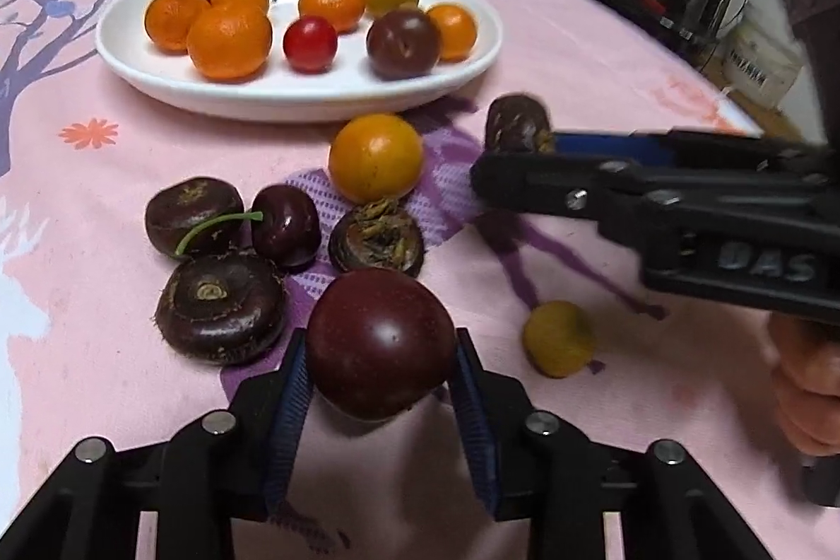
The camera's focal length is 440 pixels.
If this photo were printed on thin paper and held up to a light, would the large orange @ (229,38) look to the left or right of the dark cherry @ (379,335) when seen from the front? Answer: left
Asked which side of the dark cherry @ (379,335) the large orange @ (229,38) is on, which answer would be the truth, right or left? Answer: left
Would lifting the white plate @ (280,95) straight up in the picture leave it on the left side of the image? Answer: yes
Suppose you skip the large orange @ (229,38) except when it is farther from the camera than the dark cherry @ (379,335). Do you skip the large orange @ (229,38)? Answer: no
